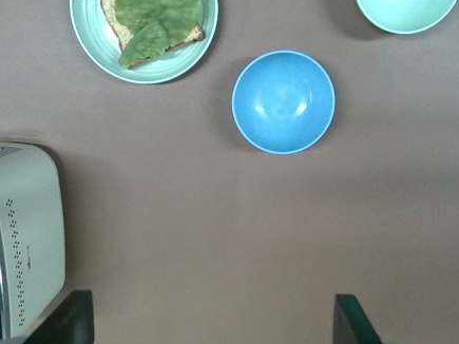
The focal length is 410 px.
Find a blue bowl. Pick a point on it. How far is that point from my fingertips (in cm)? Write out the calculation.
Where the fingertips would meet: at (214, 316), depth ≈ 16.4 cm
Blue bowl: at (284, 93), depth ≈ 57.6 cm
Ahead = object depth - fingertip depth = 57.6 - 16.4 = 41.2 cm
Right of the fingertips ≈ 7.3 cm
Down from the fingertips ≈ -15.8 cm
Straight-line distance = √(ahead² + right² + down²) = √(41.2² + 7.3² + (-15.8)²) = 44.7 cm
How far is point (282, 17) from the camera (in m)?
0.568
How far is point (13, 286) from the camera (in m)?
0.488
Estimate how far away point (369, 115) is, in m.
0.594
